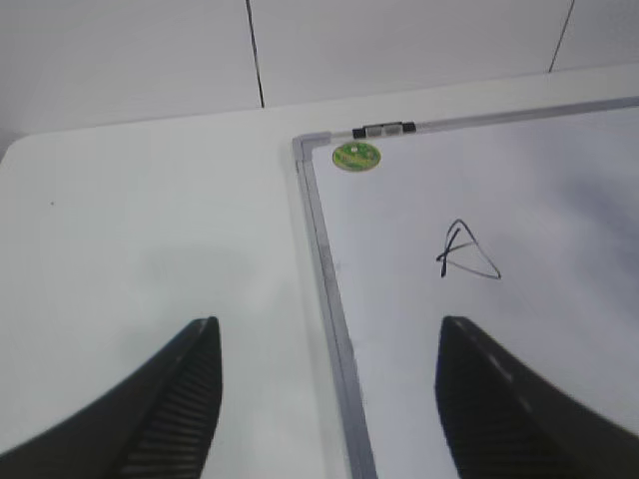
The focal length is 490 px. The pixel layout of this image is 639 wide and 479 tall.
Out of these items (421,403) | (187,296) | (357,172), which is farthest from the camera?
(357,172)

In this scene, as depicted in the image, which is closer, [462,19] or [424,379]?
[424,379]

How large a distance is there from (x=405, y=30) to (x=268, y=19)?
0.156 metres

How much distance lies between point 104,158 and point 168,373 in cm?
51.8

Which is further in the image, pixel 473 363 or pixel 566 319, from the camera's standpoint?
pixel 566 319

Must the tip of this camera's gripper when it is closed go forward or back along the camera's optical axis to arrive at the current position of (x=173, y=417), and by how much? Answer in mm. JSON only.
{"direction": "back", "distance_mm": 34}

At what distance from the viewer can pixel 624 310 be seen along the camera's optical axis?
1.269 feet

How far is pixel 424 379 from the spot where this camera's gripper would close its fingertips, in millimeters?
261

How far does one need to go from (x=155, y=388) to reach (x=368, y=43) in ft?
1.774

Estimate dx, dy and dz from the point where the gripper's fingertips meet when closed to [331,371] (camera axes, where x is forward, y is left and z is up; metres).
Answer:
(0.245, -0.007, -0.079)

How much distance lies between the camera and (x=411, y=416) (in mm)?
340

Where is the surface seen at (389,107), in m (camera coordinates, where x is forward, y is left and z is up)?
(0.588, -0.084, 0.139)

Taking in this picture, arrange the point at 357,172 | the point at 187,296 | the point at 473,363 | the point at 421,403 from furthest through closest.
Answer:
1. the point at 357,172
2. the point at 187,296
3. the point at 421,403
4. the point at 473,363

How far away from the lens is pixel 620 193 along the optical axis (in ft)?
1.546

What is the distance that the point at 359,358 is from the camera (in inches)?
14.60

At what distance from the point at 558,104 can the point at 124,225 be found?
1.623 feet

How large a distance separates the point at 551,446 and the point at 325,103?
56.3cm

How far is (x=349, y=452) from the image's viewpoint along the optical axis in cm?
32.7

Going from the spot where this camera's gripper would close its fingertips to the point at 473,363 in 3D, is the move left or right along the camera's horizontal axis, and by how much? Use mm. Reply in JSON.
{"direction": "right", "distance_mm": 27}

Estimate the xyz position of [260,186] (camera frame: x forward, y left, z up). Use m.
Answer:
(0.507, 0.061, 0.039)

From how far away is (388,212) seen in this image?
0.471 metres

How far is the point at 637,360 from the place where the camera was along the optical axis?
35.9 cm

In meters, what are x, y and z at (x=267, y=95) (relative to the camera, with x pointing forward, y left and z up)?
(0.591, 0.063, 0.154)

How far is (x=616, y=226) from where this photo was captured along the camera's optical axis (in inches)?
17.49

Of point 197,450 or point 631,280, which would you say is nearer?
point 197,450

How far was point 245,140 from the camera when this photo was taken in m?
0.560

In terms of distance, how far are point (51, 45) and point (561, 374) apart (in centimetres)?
55.8
